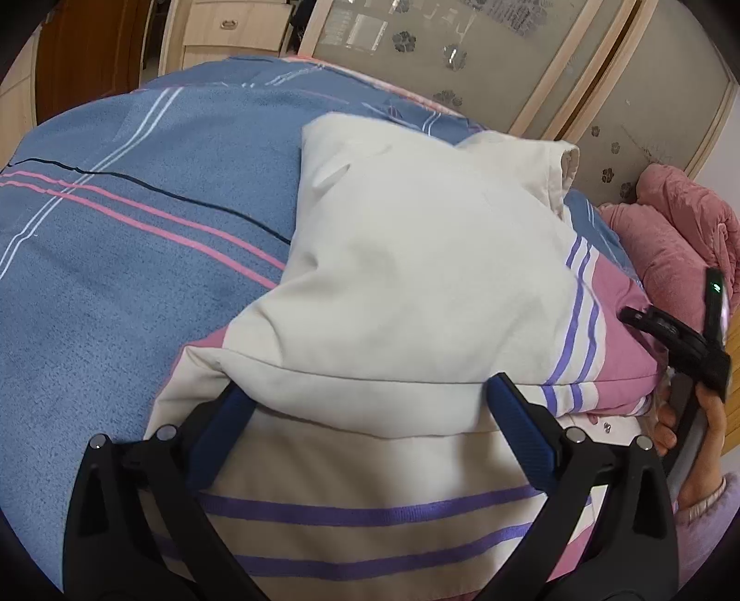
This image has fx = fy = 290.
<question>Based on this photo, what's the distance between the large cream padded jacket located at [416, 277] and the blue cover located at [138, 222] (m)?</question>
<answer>0.145m</answer>
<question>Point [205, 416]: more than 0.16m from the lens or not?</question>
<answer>no</answer>
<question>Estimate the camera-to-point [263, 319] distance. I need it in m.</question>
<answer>0.093m</answer>
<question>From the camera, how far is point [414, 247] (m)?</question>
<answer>0.102m</answer>
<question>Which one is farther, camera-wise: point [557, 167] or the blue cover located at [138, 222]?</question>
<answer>point [557, 167]</answer>
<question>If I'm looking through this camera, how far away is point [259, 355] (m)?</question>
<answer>0.089m</answer>
